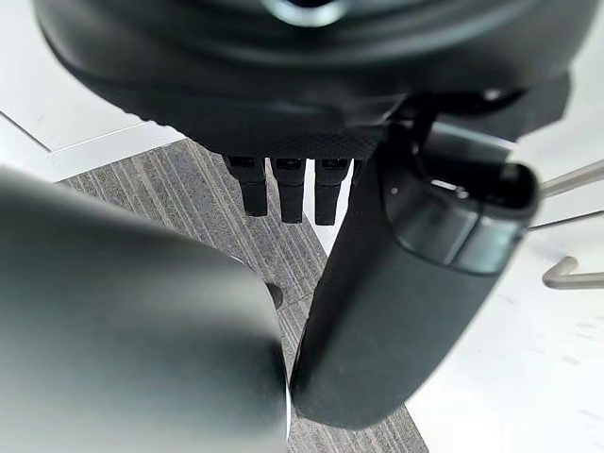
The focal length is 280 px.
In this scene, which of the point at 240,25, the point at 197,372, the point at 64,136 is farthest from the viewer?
the point at 64,136

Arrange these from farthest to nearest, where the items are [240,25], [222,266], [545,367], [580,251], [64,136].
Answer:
[64,136]
[545,367]
[580,251]
[222,266]
[240,25]

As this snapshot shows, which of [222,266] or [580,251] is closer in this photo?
[222,266]

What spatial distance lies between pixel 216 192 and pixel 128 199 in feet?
0.561

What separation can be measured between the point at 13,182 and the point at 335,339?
0.229 ft

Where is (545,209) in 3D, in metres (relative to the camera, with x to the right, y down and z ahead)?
(0.150, -0.021, 0.182)

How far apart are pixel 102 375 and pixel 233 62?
0.054 meters

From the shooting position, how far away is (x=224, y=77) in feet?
0.147

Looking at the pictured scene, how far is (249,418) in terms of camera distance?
69 mm

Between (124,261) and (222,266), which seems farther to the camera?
(222,266)

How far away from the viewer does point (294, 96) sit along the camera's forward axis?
4.7cm

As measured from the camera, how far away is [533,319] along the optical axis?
0.758 ft

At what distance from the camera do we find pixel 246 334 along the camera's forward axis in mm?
75

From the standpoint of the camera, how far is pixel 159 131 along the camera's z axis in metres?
0.544

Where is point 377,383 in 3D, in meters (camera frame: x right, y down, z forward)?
(0.014, 0.032, 0.063)

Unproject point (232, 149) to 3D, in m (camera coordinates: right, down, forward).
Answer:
(-0.022, -0.024, 0.075)

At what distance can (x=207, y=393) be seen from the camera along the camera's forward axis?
61 mm

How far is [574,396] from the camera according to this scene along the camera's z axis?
0.227 m

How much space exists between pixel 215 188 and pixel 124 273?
59.5cm

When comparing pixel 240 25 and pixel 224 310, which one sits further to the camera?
pixel 224 310

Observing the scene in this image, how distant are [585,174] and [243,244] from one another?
1.813 ft

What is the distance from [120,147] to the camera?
1.749 ft

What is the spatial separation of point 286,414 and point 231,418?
0.024 metres
